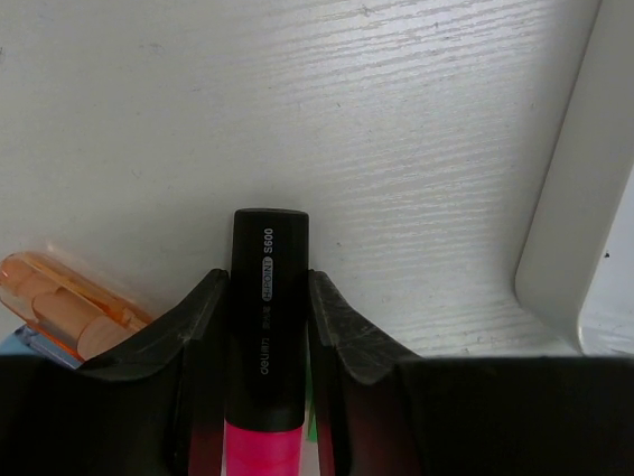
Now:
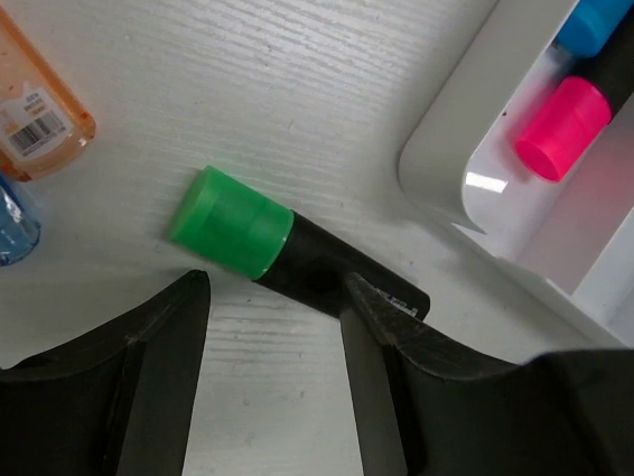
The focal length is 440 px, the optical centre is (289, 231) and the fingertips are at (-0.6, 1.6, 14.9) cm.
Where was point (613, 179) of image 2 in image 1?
out of view
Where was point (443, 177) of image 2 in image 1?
[559, 316]
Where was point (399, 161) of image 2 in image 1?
[514, 281]
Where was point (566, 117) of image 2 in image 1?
out of view
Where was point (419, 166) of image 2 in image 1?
[533, 295]
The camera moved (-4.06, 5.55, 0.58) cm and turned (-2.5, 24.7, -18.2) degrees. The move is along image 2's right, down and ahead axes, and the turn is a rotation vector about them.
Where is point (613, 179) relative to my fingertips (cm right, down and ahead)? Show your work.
In image 1: out of view, so can't triangulate
Depth by eye: about 17.6 cm
Right of the camera = (x - centre x) * depth / focal length = (613 - 289) * 17.6 / 440 = 13.0 cm
Down from the camera = (y - centre y) * depth / focal length = (179 - 231) * 17.6 / 440 = -2.1 cm
From the fingertips = (right, down, depth) - fingertips = (13.0, -2.1, 17.6) - (-0.6, 1.6, 14.9) = (13.6, -3.7, 2.7) cm
Between the fingers? no
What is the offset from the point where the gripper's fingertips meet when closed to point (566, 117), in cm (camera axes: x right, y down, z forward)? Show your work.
In image 1: out of view, so can't triangulate
Depth by eye: about 16.4 cm
Right of the camera = (x - centre x) * depth / focal length = (566 - 289) * 16.4 / 440 = 10.3 cm
Down from the camera = (y - centre y) * depth / focal length = (117 - 231) * 16.4 / 440 = -4.2 cm
From the fingertips = (right, down, depth) - fingertips = (10.3, -4.2, 16.4) - (-0.6, 1.6, 14.9) = (10.9, -5.8, 1.5) cm
Between the fingers? no
